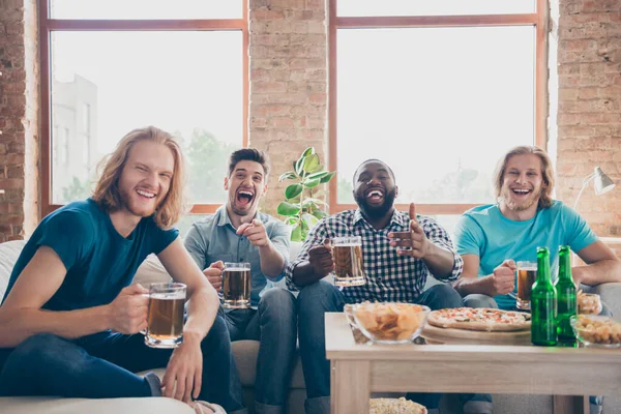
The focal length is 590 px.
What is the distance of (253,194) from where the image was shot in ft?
8.94

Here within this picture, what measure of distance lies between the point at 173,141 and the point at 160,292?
0.64 meters

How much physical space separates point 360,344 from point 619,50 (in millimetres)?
3255

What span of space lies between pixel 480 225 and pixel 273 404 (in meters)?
1.28

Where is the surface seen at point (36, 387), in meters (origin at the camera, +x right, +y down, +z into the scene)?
(-0.67, 0.45, 1.46)

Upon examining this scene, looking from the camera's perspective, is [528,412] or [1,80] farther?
[1,80]

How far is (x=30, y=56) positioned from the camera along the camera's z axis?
4129 millimetres

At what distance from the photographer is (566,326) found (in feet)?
4.92

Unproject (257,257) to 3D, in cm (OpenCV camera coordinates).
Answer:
(-24, 23, 267)

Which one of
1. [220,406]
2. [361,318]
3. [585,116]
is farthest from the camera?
[585,116]

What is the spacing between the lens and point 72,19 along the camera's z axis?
430 cm

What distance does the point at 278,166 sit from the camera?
155 inches

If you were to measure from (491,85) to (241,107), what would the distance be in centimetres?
179

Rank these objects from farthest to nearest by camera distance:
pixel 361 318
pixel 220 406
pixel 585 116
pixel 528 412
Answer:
1. pixel 585 116
2. pixel 528 412
3. pixel 220 406
4. pixel 361 318

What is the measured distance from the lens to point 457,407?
2090 millimetres

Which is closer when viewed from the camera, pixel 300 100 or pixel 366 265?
pixel 366 265

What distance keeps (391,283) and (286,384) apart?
67 centimetres

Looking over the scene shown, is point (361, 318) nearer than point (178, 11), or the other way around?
point (361, 318)

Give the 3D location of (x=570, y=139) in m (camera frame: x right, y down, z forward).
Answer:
(1.68, -0.44, 3.82)

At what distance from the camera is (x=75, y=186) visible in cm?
435

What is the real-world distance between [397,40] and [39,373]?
137 inches

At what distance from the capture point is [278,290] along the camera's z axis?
227cm

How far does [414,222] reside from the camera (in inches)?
84.4
